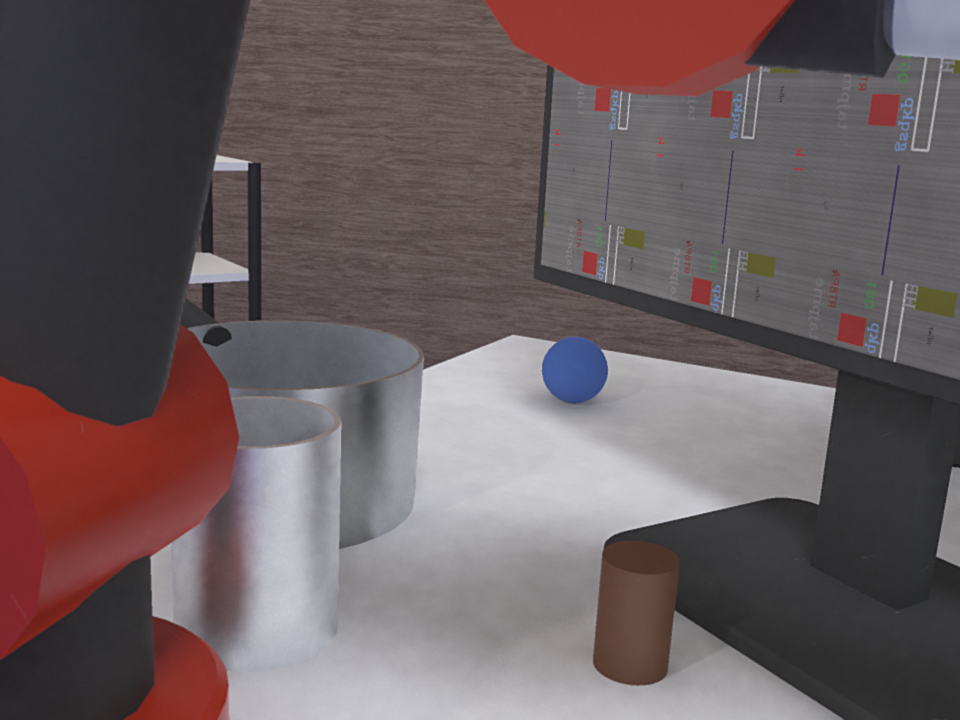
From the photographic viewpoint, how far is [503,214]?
112.32 inches

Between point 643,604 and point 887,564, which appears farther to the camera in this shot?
point 887,564

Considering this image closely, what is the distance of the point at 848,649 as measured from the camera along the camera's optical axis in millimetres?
460

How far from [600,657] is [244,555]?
6.42 inches

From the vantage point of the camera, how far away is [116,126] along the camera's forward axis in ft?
0.875

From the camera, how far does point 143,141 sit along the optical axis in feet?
0.895

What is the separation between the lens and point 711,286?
57.5cm

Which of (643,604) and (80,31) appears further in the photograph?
(643,604)

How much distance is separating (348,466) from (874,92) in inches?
12.85

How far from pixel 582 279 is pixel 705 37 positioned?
1.395 ft

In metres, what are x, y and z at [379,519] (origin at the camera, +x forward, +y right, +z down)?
(0.572, -0.058, 0.091)

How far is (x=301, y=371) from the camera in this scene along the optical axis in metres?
0.687

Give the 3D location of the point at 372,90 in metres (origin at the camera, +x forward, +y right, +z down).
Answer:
(2.839, -0.306, -0.766)

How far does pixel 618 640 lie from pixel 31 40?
0.324m

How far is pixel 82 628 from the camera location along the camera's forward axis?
31.9 cm

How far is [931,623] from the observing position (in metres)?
0.488

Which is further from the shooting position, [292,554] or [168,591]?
[168,591]
